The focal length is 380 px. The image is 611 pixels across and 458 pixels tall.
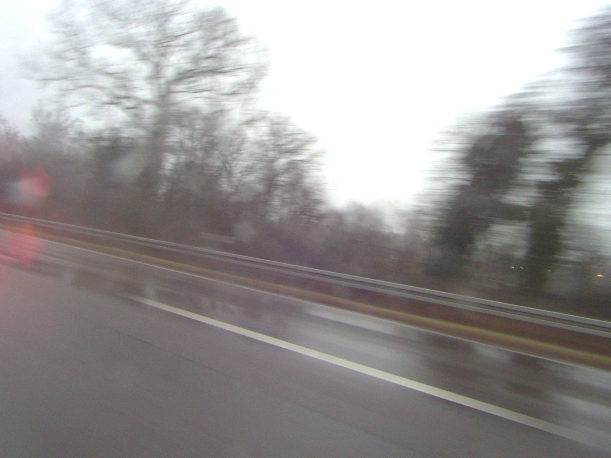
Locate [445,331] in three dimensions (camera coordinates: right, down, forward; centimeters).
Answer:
(309, 219, 838)

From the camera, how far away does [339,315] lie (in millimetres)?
9178

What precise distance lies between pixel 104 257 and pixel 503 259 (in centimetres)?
3579

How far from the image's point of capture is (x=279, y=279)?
17.1 meters

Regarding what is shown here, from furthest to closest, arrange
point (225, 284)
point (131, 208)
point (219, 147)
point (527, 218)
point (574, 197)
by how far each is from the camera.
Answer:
point (131, 208)
point (219, 147)
point (574, 197)
point (527, 218)
point (225, 284)

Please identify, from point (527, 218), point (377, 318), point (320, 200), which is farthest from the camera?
point (320, 200)

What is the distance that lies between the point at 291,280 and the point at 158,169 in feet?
74.0

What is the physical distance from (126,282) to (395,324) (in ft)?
21.0

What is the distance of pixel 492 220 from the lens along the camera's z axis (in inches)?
1101

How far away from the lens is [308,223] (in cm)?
3811

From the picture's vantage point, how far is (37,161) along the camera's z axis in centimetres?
4283

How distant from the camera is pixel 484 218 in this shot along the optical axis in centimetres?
2723

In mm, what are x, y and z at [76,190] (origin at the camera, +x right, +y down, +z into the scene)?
(-19288, -3133, 31245)

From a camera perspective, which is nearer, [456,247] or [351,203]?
[456,247]

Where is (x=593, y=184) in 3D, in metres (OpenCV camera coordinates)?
(15.00, -2.20, 20.19)

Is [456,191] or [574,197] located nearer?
[574,197]

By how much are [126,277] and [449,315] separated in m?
10.5

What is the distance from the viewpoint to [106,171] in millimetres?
31943

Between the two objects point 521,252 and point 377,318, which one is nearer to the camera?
point 377,318

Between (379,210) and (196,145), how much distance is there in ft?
109

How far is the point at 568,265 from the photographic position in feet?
57.6

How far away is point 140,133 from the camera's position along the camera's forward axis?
33669mm

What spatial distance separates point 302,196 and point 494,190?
18145 millimetres
